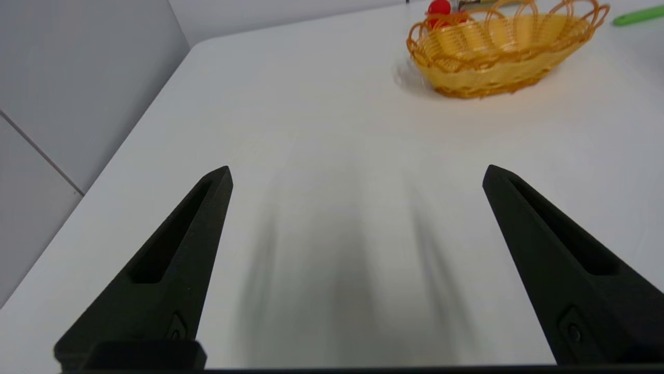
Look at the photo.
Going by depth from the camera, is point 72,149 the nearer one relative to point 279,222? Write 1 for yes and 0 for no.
0
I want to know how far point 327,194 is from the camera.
264 mm.
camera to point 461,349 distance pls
168 mm.
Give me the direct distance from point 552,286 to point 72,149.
389 mm.
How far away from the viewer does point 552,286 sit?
82 mm.
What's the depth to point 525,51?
296 mm.
